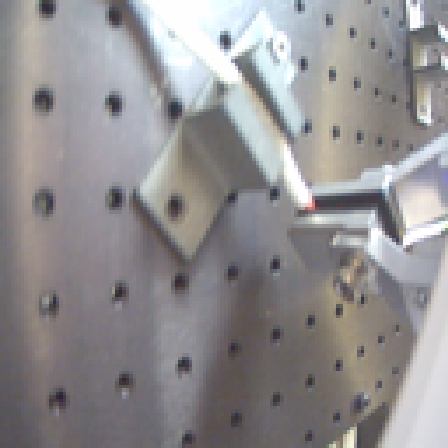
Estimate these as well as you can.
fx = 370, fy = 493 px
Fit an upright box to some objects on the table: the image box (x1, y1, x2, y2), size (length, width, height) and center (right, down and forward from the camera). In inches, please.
1. metal angle bracket: [136, 14, 304, 262], [3.5, 1.2, 1.2], [0.3, -1.2, 5.5] in

